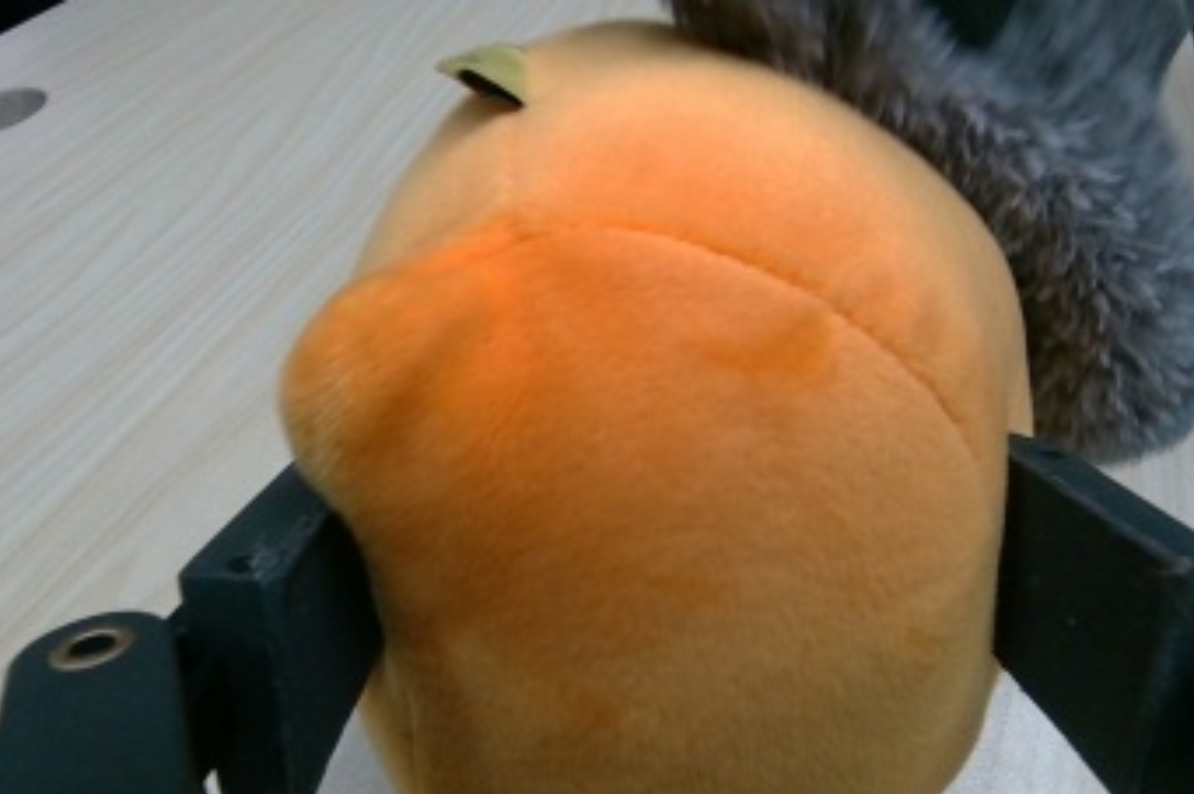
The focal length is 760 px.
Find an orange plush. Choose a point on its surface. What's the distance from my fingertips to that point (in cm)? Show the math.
Where the fingertips would meet: pixel (673, 470), depth ≈ 11.4 cm
Orange plush: pixel (656, 400), depth ≈ 6.3 cm
Forward = object depth - fingertip depth = 6.3 - 11.4 = -5.1 cm
Right of the fingertips ≈ -0.6 cm
Down from the fingertips ≈ -0.9 cm
Straight-line distance = √(forward² + right² + down²) = √((-5.1)² + (-0.6)² + (-0.9)²) = 5.2 cm
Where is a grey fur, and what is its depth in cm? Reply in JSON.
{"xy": [1027, 117], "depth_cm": 10.6}
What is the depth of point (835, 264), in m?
0.07
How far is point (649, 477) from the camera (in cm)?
6.3
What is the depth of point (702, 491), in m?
0.06
